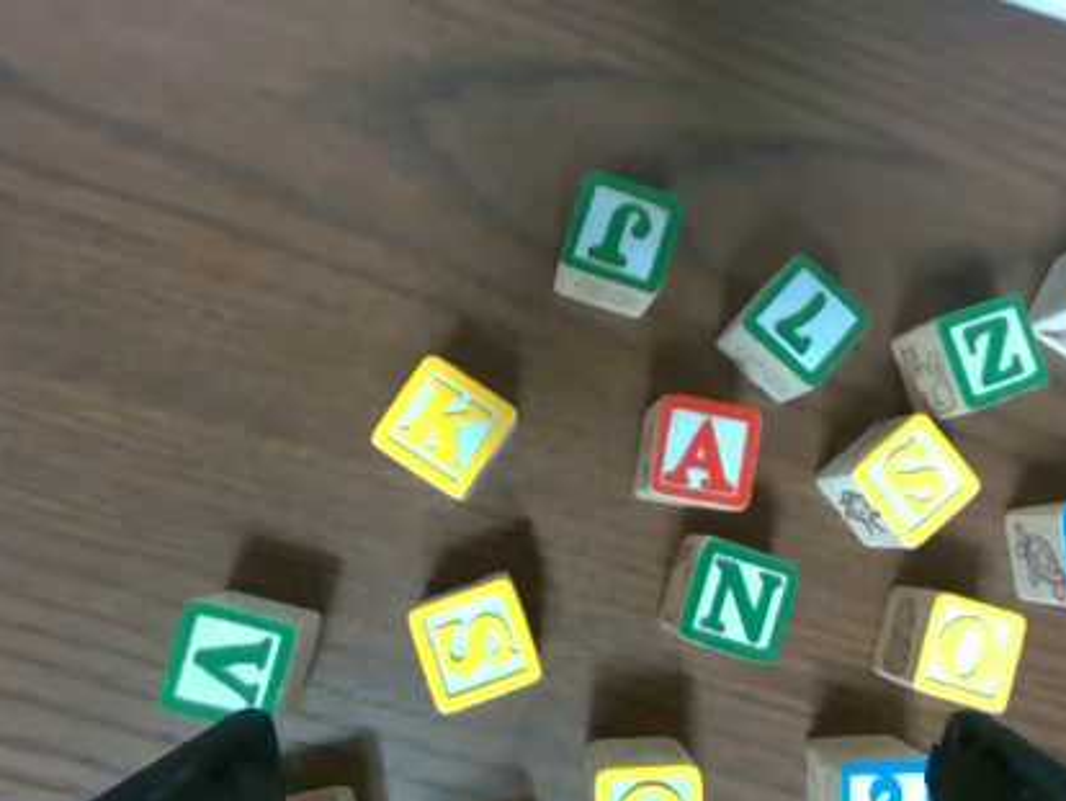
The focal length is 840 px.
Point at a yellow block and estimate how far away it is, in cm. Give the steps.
Location: (444, 428)
Edge pixels: (400, 395), (491, 459)
Size in the image = sqrt((491 - 400)^2 + (459 - 395)^2) = 111 px
Physical size ≈ 3.0 cm
Distance = focal length * physical size / size in the image = 840 * 3.0 / 111 = 22.7 cm
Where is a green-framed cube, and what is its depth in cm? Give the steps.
Location: (796, 325)
Edge pixels: (751, 380), (839, 282)
Size in the image = sqrt((839 - 751)^2 + (380 - 282)^2) = 132 px
Physical size ≈ 3.9 cm
Distance = focal length * physical size / size in the image = 840 * 3.9 / 132 = 24.8 cm
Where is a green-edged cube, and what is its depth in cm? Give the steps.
Location: (729, 596)
Edge pixels: (712, 650), (746, 550)
Size in the image = sqrt((746 - 712)^2 + (650 - 550)^2) = 106 px
Physical size ≈ 3.0 cm
Distance = focal length * physical size / size in the image = 840 * 3.0 / 106 = 23.8 cm
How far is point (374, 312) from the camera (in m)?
0.261
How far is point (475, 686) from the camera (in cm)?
22.7
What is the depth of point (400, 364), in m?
0.260
